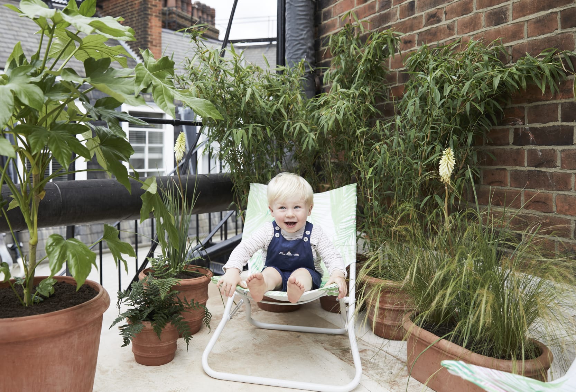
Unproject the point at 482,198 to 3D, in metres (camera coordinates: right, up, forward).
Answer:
(1.03, -0.02, 2.28)

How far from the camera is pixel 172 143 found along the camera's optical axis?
8680 mm

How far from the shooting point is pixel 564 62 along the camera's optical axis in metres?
1.90

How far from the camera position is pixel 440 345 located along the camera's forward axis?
5.15 ft

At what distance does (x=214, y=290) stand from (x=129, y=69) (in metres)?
1.97

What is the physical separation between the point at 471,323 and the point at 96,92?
25.3ft

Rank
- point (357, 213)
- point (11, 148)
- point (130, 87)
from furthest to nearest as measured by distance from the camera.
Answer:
point (357, 213) → point (130, 87) → point (11, 148)

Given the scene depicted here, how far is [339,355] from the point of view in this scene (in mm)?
2023

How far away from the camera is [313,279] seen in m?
2.08

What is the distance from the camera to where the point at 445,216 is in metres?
1.88

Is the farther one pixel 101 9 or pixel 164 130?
pixel 101 9

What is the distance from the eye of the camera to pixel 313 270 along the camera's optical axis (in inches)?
84.2

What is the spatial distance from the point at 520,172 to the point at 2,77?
2.13 m

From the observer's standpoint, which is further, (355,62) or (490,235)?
(355,62)

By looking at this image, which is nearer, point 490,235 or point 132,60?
point 490,235

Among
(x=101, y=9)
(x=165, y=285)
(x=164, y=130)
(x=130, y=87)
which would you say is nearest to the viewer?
(x=130, y=87)

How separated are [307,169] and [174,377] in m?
1.47

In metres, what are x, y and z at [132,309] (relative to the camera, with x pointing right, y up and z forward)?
(-0.70, -0.51, 1.94)

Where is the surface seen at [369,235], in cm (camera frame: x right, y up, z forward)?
(44, -21, 232)

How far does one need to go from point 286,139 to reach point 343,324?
1110 mm

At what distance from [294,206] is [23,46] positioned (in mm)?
7591

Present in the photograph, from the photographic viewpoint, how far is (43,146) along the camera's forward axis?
120 centimetres

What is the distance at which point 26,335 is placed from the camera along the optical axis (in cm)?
127
